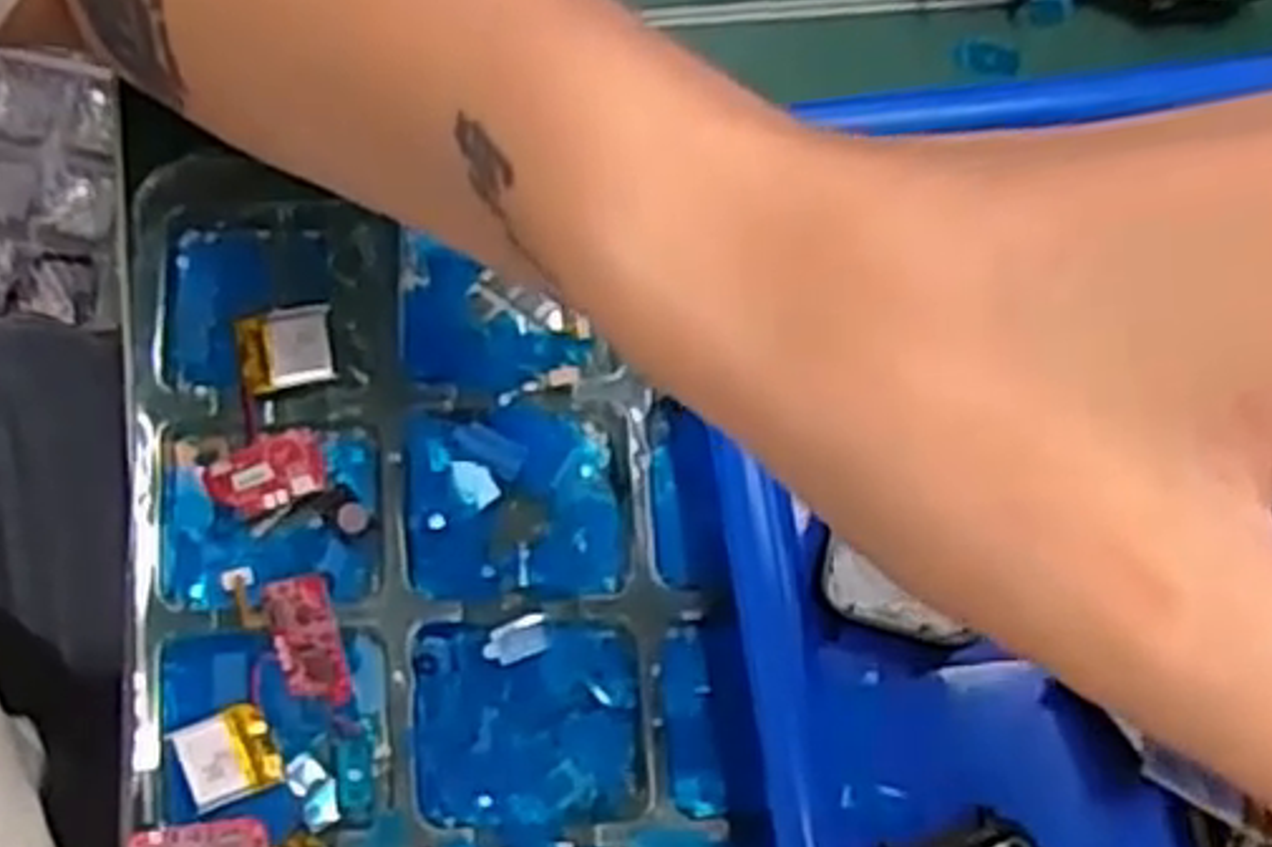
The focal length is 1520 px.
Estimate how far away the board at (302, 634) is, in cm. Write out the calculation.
Endpoints: (298, 576), (330, 710)
Real size ≈ 3.0 cm
Apparent size = √((330 - 298)² + (710 - 576)²) = 138 px
Distance = focal length · real size / apparent size = 1520 · 3.0 / 138 = 33.0 cm
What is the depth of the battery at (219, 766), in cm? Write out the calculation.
Endpoints: (180, 776), (272, 739)
Real size ≈ 2.2 cm
Apparent size = √((272 - 180)² + (776 - 739)²) = 99 px
Distance = focal length · real size / apparent size = 1520 · 2.2 / 99 = 33.8 cm
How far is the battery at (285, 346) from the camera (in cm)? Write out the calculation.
Endpoints: (238, 357), (333, 346)
Real size ≈ 2.2 cm
Apparent size = √((333 - 238)² + (357 - 346)²) = 96 px
Distance = focal length · real size / apparent size = 1520 · 2.2 / 96 = 34.8 cm
